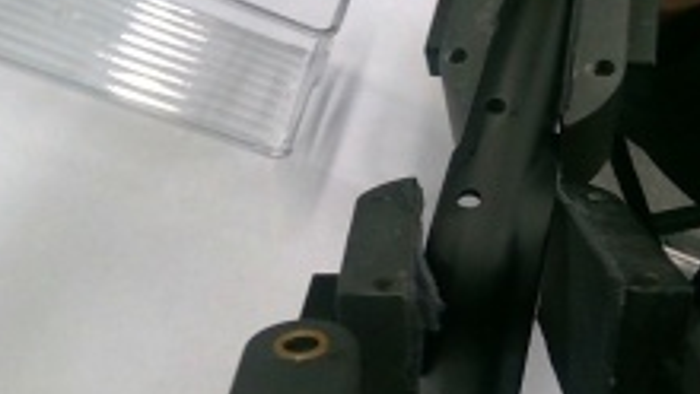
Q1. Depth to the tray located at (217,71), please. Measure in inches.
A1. 14 inches

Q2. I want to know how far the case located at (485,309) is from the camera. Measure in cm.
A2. 9 centimetres

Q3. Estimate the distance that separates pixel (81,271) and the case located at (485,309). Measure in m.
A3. 0.21 metres

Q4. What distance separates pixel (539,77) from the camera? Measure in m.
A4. 0.10 metres

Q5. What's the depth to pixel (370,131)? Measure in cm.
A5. 37 centimetres

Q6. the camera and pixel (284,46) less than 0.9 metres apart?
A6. Yes

